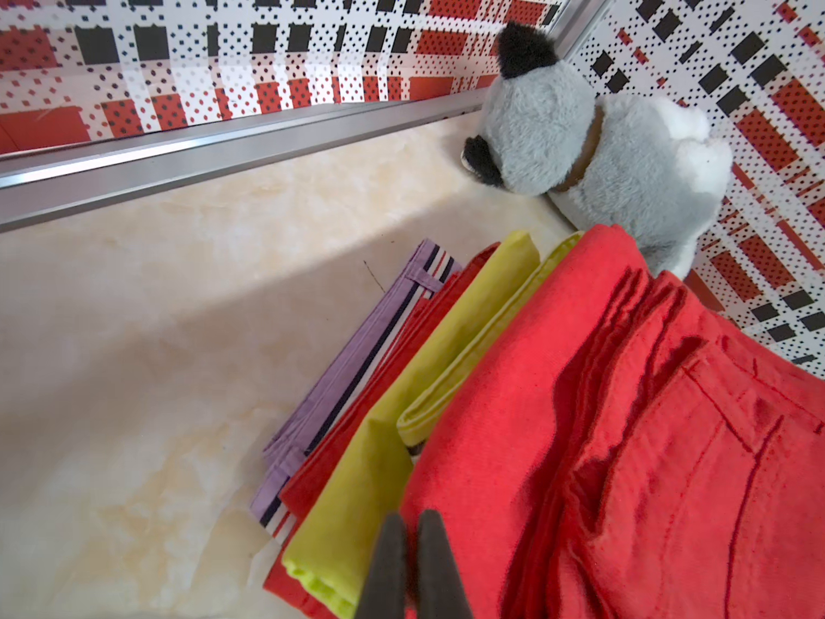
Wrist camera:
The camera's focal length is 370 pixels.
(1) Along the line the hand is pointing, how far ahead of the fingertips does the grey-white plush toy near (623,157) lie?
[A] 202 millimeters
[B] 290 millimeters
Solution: [B] 290 millimeters
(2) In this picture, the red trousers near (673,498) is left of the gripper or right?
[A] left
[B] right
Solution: [B] right
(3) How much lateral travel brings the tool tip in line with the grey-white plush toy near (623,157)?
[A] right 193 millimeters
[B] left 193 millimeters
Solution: [A] right 193 millimeters
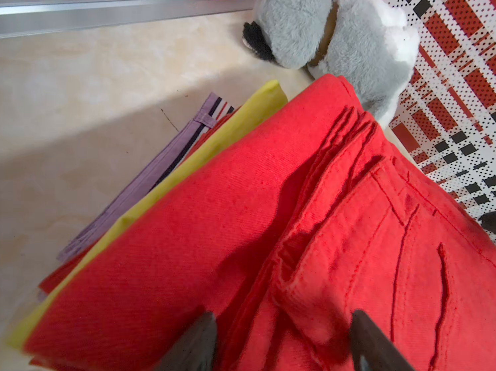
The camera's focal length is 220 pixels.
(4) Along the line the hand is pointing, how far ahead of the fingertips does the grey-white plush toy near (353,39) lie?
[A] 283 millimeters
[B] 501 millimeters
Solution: [A] 283 millimeters
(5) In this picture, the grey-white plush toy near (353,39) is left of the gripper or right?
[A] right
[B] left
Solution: [A] right
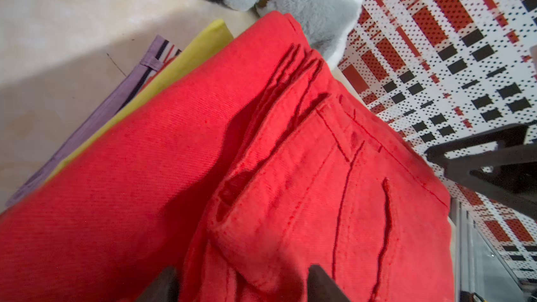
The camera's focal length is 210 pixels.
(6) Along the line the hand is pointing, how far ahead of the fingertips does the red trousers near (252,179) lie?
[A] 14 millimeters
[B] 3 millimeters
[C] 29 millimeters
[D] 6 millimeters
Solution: [C] 29 millimeters
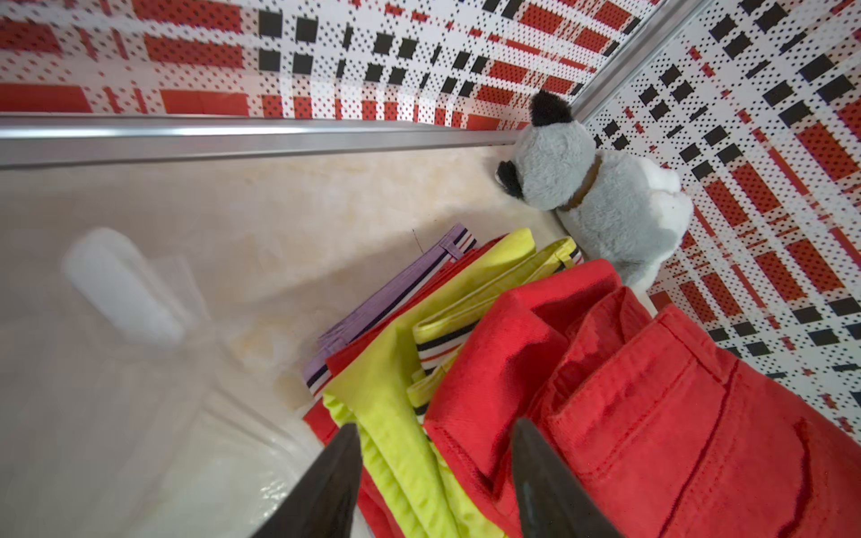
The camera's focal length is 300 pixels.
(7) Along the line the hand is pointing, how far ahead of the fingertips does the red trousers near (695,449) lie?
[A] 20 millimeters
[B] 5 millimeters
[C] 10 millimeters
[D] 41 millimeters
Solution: [D] 41 millimeters
